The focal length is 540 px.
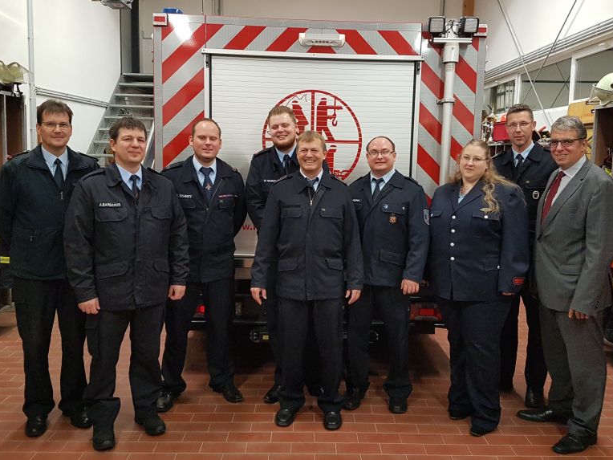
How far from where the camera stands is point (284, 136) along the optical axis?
338 centimetres

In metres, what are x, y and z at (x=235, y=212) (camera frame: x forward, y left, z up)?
(3.56, 0.47, 0.12)

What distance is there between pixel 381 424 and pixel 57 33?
7802 mm

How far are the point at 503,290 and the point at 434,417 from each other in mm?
977

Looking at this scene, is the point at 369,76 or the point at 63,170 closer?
the point at 63,170

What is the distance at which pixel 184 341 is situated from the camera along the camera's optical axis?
3.51 m

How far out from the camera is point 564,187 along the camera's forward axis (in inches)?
120

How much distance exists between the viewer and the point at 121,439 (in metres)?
3.08

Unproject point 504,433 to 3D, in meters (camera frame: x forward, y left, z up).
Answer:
(3.25, -1.19, -1.22)

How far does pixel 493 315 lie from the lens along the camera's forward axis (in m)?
3.15

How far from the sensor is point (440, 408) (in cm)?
358

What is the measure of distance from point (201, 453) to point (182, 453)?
0.10 m

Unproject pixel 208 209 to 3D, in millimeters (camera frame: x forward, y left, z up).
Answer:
(3405, 619, 132)

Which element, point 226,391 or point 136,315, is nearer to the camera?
point 136,315

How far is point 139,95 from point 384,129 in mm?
8644

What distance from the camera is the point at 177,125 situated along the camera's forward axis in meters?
3.68

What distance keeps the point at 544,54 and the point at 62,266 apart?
8.10 meters

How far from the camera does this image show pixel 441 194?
10.9 feet

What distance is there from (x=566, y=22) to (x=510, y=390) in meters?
6.22

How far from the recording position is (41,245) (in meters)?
2.95

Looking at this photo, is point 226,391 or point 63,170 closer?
point 63,170
